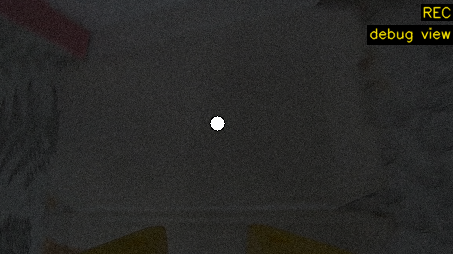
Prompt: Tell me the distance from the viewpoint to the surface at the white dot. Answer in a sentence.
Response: Judging by eye, the surface at the white dot is 210 millimetres from the camera.

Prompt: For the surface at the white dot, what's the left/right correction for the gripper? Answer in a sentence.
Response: Laterally, the surface at the white dot lies away from the gripper tips by 9 millimetres right.

